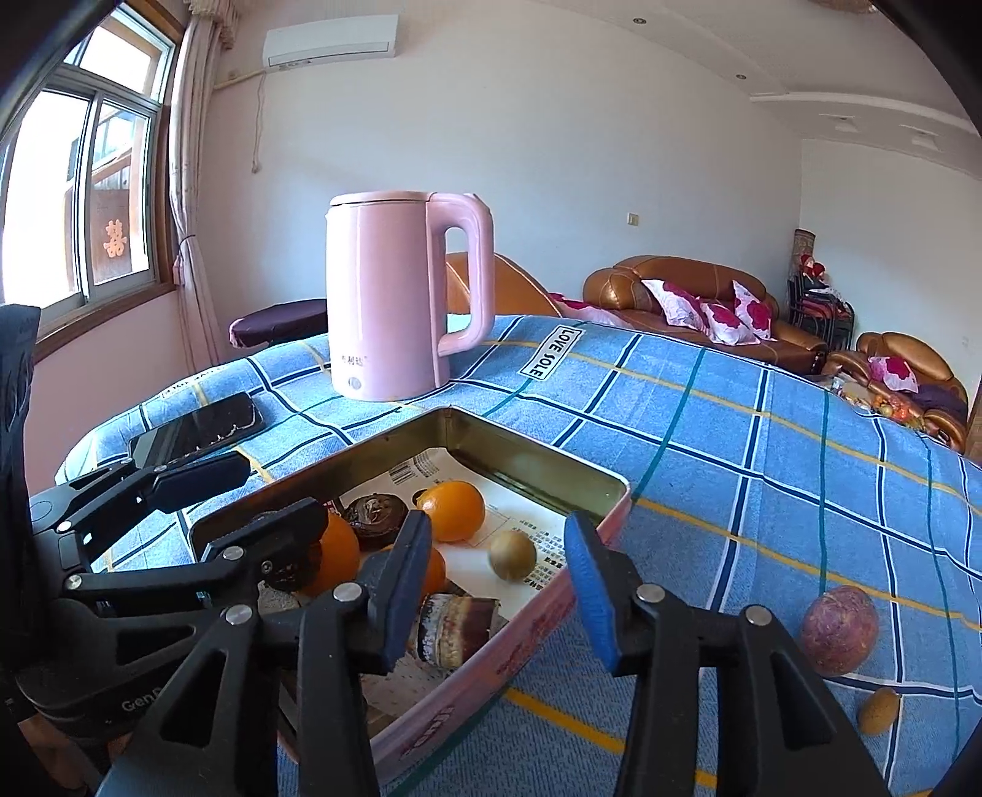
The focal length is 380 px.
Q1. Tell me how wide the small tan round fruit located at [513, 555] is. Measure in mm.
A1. 25 millimetres

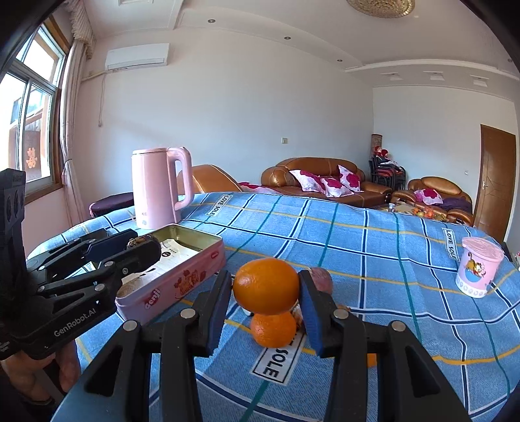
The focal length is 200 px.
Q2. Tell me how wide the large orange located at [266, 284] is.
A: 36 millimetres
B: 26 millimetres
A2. A

